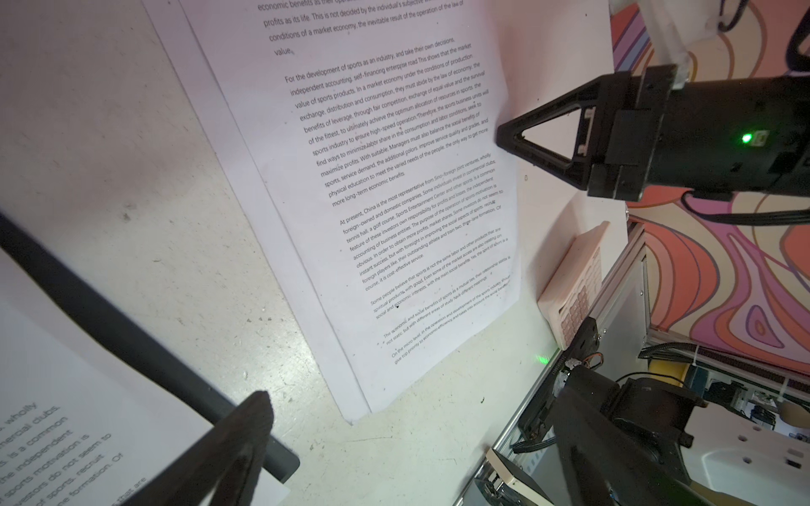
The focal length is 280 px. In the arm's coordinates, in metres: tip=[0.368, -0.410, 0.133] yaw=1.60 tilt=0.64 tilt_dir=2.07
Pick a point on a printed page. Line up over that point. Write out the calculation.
Printed page: at (364, 90)
Where the gripper would land: (306, 301)
Gap right in the image ~ 0.044 m
Gap up in the image ~ 0.128 m
Image right, in the arm's axes = (cos(yaw), sin(yaw)) = (cos(1.60), sin(1.60)) = (-0.029, 1.000)
Image up, in the arm's axes = (-sin(yaw), cos(yaw)) = (-1.000, -0.029)
Move = gap right * image right + gap up * image up = 0.044 * (-0.029, 1.000) + 0.128 * (-1.000, -0.029) = (-0.129, 0.040) m
Target = tip + move = (0.368, -0.410) + (-0.129, 0.040) = (0.239, -0.370) m
Length of the move = sqrt((-0.129)**2 + 0.040**2) = 0.135 m
Already lined up (within 0.02 m)? 0.135 >= 0.02, so no
